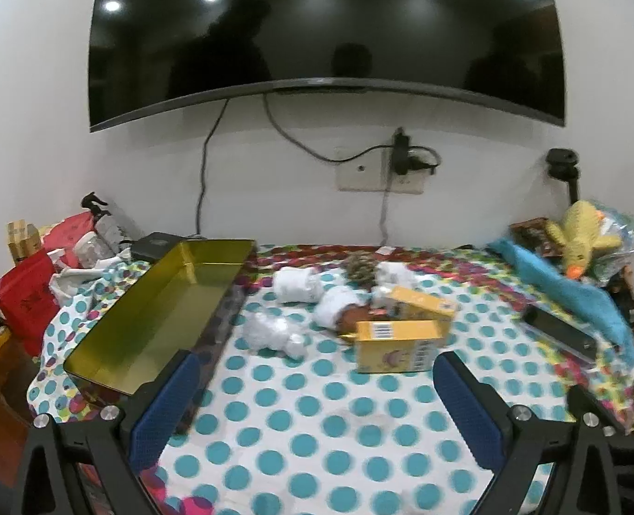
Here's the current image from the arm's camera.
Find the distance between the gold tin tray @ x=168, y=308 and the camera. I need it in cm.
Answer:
38.3 centimeters
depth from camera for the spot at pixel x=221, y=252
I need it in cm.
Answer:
49.5 centimeters
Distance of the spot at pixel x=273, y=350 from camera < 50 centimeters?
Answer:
yes
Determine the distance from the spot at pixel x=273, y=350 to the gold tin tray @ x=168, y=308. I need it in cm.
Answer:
19.1 centimeters
